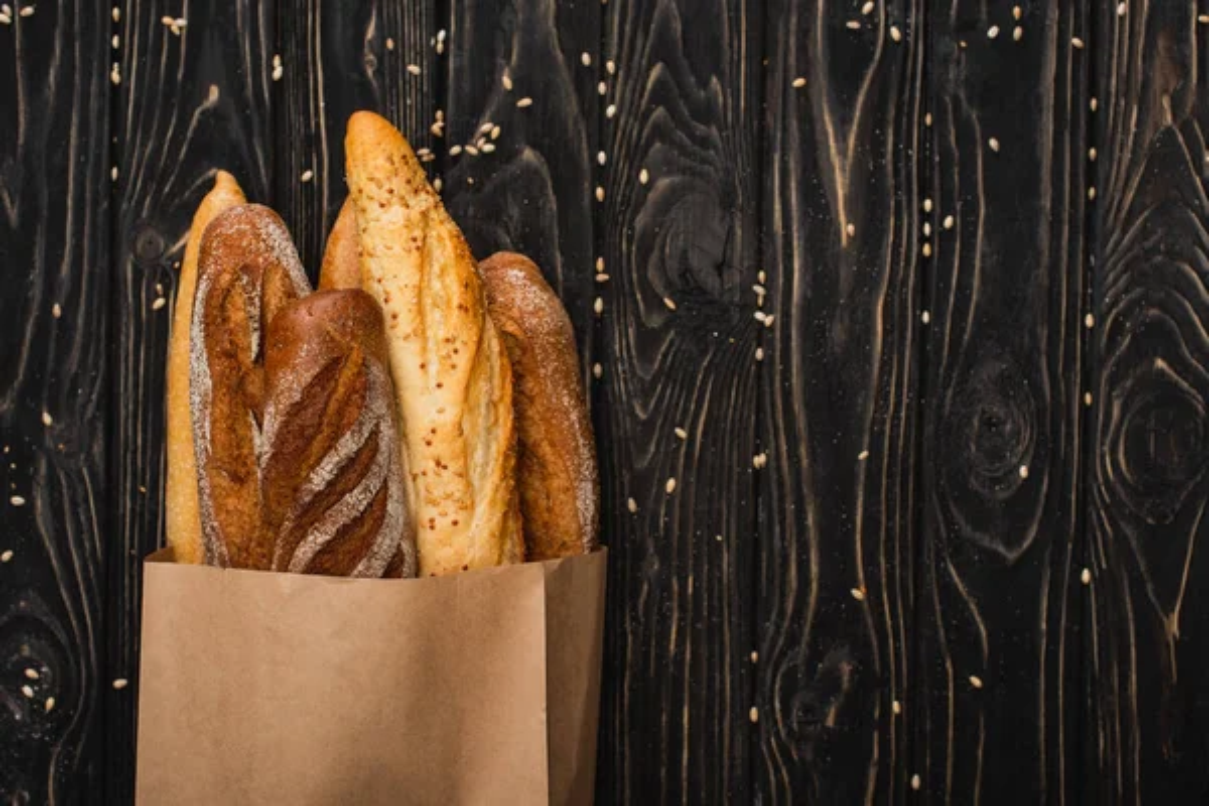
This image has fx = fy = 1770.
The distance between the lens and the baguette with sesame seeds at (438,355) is 84.4 cm.
